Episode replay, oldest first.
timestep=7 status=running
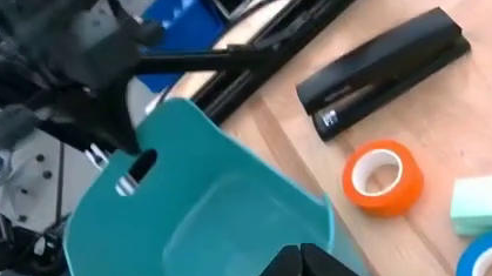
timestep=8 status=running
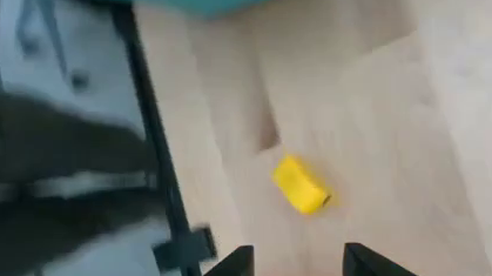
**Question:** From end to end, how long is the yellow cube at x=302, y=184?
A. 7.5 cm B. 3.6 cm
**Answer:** B.

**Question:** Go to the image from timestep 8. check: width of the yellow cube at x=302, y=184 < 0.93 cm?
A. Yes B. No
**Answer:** B.

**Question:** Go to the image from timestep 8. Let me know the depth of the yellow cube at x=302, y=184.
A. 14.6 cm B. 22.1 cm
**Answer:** B.

